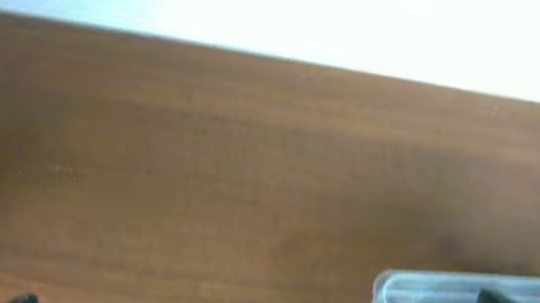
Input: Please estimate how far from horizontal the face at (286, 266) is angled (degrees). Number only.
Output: 0
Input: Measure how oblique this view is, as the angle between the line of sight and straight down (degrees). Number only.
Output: 41
